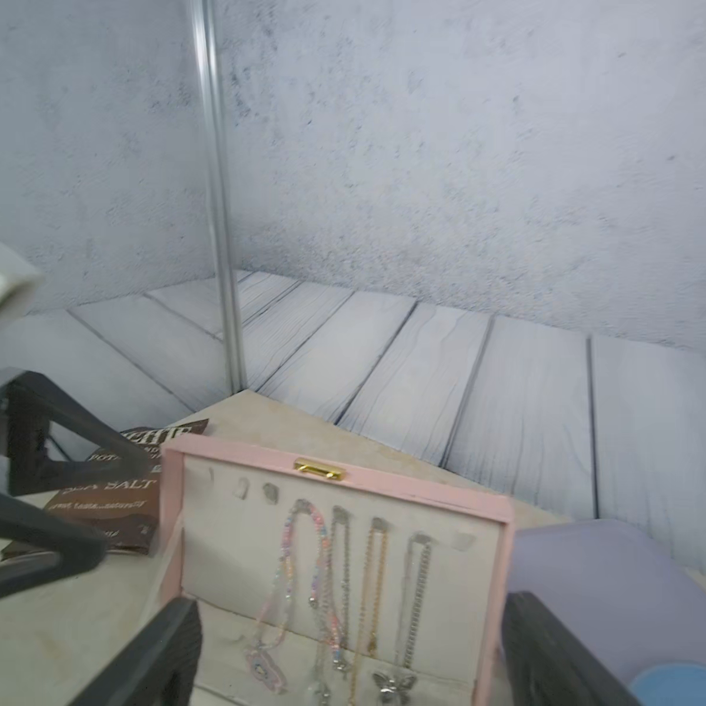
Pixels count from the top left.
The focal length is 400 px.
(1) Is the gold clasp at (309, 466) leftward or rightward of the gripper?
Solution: Left.
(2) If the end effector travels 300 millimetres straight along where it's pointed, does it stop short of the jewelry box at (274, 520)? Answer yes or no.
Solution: No.
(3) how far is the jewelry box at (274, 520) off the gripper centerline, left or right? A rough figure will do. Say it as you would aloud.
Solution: Left fifty-four millimetres.
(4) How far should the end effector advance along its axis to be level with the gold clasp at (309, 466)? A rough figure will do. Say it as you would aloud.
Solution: One hundred forty-two millimetres.
